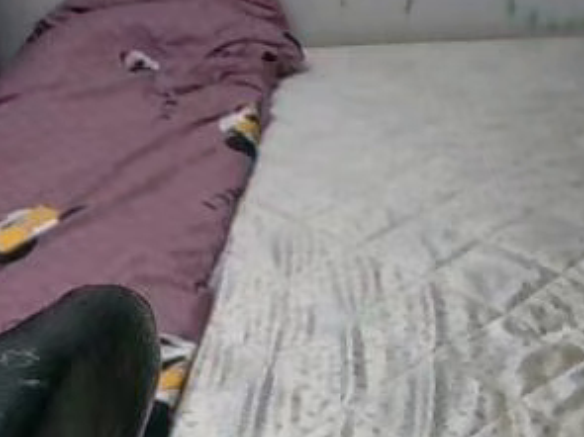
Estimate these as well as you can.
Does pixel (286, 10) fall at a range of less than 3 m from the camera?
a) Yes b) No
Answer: a
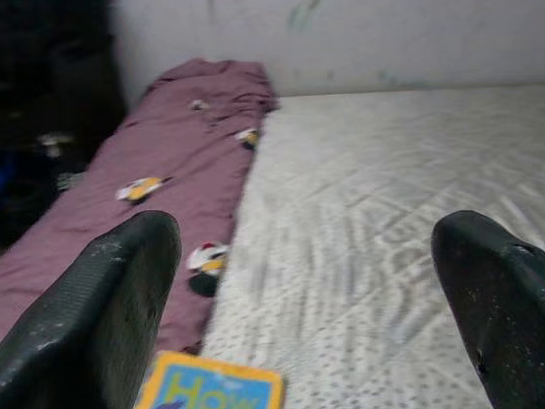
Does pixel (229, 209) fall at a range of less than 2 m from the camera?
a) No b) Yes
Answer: b
